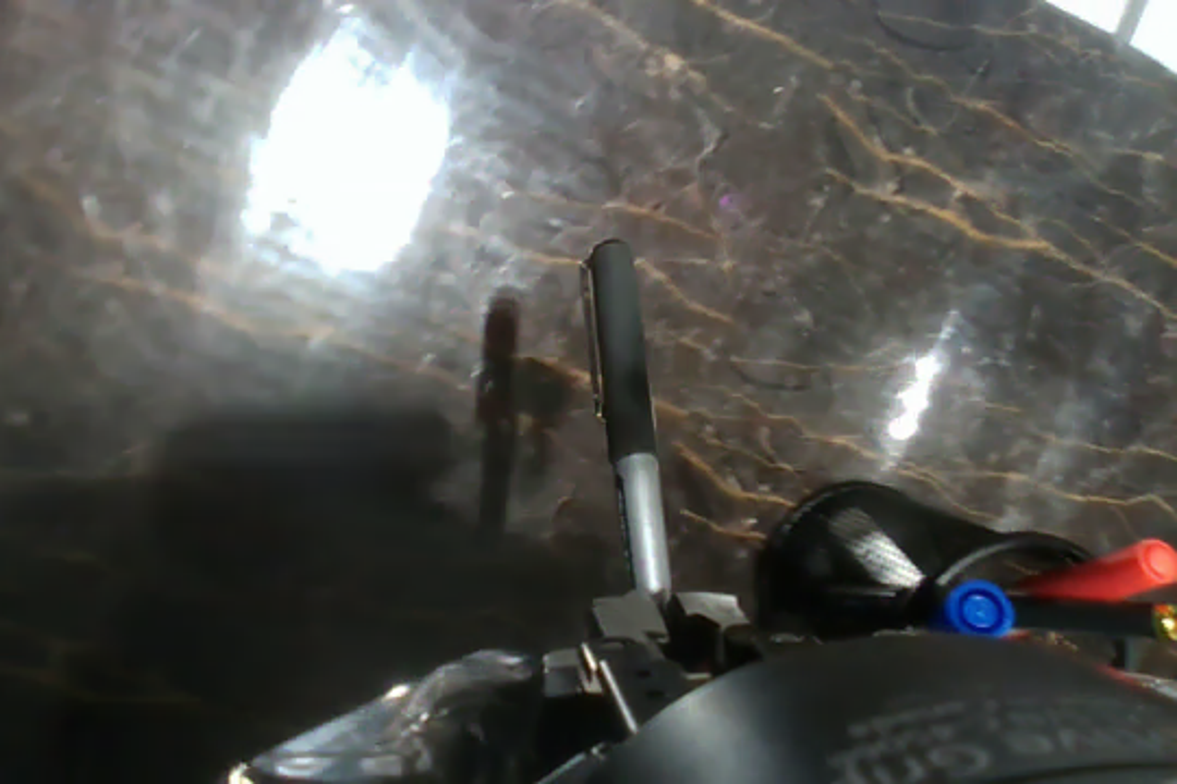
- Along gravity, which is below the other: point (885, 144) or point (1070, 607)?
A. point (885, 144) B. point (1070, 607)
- A
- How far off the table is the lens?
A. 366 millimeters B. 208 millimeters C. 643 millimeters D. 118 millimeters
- A
